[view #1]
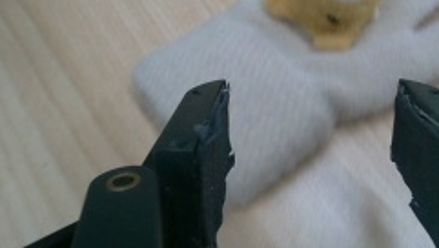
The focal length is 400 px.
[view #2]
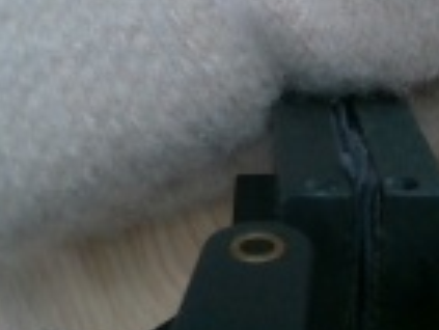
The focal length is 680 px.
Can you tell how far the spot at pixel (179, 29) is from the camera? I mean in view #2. 0.084 metres.
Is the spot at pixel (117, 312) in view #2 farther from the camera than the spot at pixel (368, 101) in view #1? No.
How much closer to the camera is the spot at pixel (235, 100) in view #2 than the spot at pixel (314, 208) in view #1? 0.053 metres.
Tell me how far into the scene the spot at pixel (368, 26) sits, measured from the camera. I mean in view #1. 0.152 metres.
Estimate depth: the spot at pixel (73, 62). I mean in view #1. 0.195 metres.
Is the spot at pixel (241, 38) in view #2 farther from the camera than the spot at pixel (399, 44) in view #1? No.
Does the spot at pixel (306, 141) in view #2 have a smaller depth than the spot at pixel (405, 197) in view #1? Yes.
